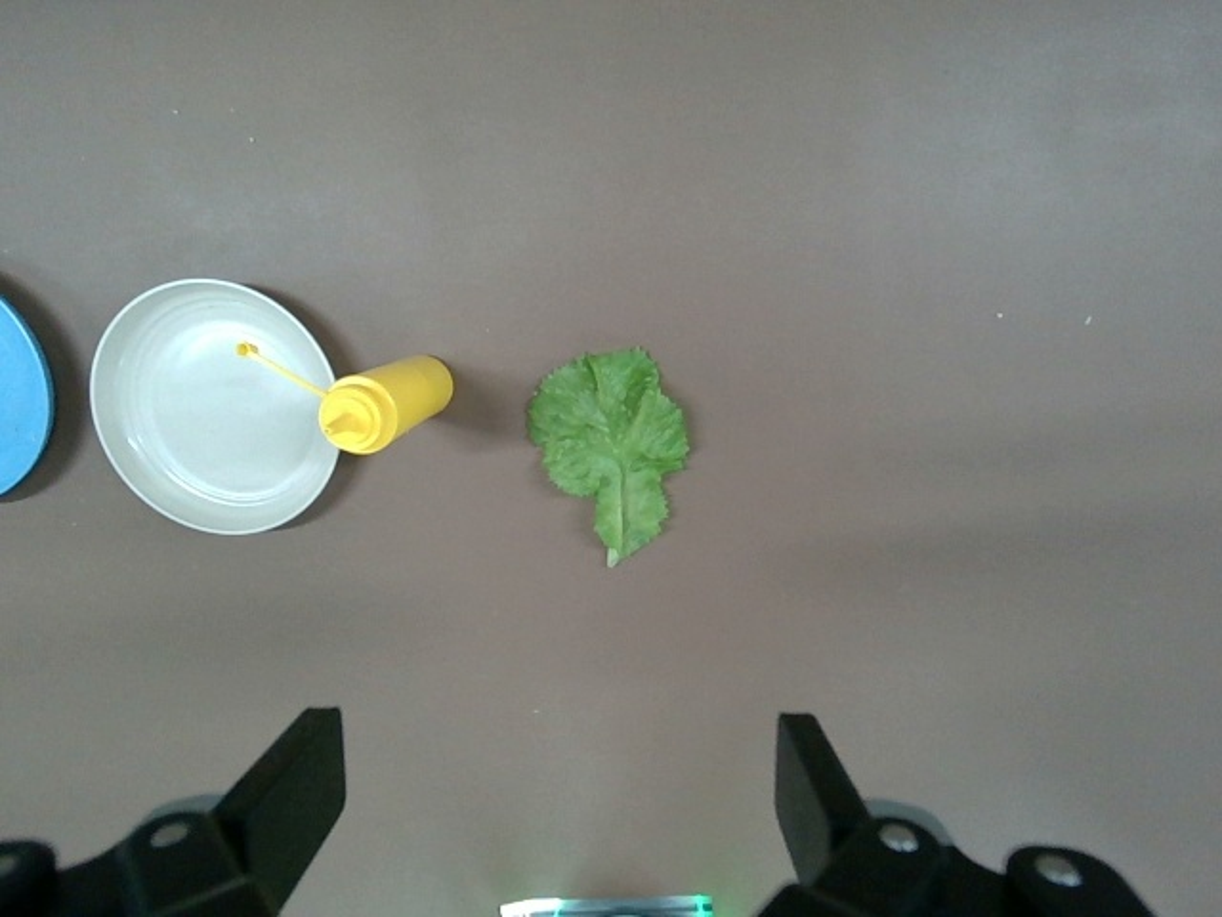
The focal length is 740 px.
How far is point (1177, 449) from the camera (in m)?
0.56
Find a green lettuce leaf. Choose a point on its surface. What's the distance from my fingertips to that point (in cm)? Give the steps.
Where the fingertips would meet: at (567, 731), depth ≈ 16.4 cm
Green lettuce leaf: at (604, 425), depth ≈ 56.4 cm
Ahead = object depth - fingertip depth = 56.4 - 16.4 = 40.0 cm
Right of the fingertips ≈ 0.2 cm
Down from the fingertips ≈ -8.8 cm
Total distance = √(ahead² + right² + down²) = √(40.0² + 0.2² + (-8.8)²) = 41.0 cm
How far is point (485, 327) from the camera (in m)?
0.57
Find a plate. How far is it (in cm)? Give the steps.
Pixel: (214, 440)
Edge pixels: (206, 280), (219, 532)
Apparent size = √((219 - 206)² + (532 - 280)²) = 252 px
Actual size ≈ 19.8 cm
Depth = focal length × actual size / apparent size = 740 × 19.8 / 252 = 58.1 cm
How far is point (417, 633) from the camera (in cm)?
62.6
